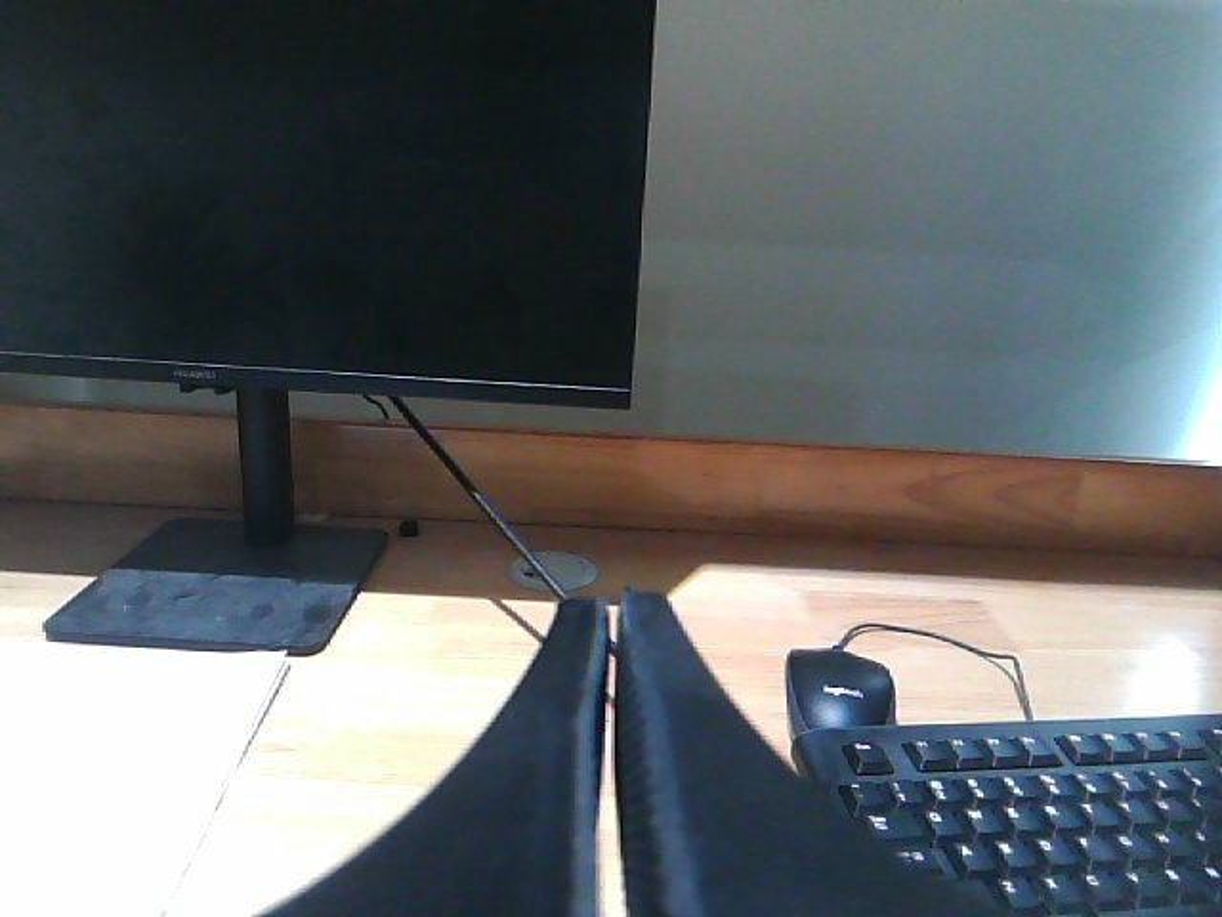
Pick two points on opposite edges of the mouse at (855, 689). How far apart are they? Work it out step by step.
Actual size ≈ 6.2 cm
Endpoints: (787, 693), (893, 687)
Apparent size = √((893 − 787)² + (693 − 687)²) = 106 px
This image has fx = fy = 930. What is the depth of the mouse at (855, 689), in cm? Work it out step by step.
Distance from the camera = focal length × actual size ÷ apparent size = 930 × 6.2 ÷ 106 = 54.4 cm
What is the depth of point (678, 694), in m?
0.089
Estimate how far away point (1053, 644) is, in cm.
65.7
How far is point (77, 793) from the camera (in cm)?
43.7
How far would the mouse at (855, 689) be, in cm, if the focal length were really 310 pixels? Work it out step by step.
Distance from the camera = focal length × actual size ÷ apparent size = 310 × 6.2 ÷ 106 = 18.1 cm
